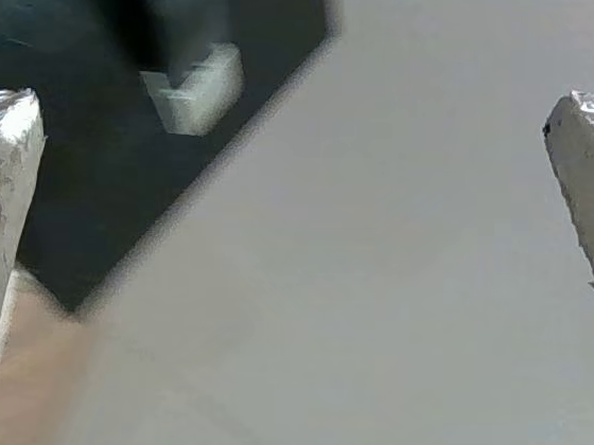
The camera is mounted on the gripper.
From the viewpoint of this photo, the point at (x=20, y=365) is 46.2 cm away.
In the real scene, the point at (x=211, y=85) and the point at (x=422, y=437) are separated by 27.1 cm, point to point.
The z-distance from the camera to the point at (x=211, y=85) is 23.4 cm.
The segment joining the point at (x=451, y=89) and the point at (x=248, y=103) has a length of 19.1 cm.
